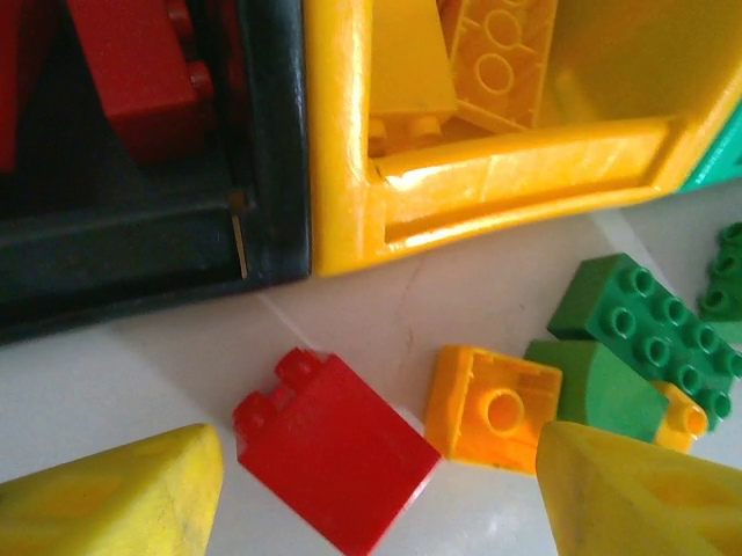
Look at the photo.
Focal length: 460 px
If the left and right halves of the photo were swapped, would the part of the yellow bin at pixel [509, 174] end up in the left half?
Options: no | yes
yes
If the image were rotated 180 degrees, which side would the yellow bin at pixel [509, 174] be on, left or right?
Options: right | left
left
Is the orange brick at pixel [493, 404] neither left of the centre nor in the exact middle of the photo?
Options: no | yes
yes
